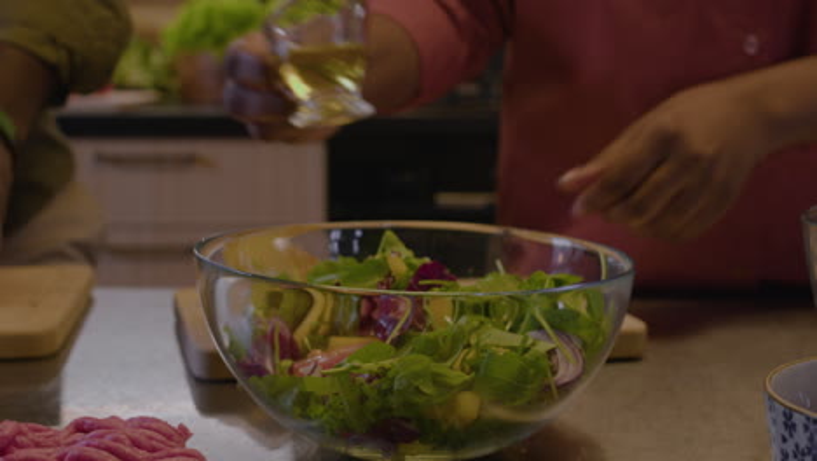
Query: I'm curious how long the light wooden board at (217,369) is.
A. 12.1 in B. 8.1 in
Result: A. 12.1 in
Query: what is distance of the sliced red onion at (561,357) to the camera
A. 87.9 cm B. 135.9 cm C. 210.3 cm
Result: A. 87.9 cm
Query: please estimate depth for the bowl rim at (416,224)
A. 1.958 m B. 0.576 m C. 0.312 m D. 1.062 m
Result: D. 1.062 m
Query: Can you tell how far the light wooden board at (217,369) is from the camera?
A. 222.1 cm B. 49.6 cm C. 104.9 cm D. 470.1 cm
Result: C. 104.9 cm
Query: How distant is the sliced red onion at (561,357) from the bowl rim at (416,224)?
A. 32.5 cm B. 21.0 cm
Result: B. 21.0 cm
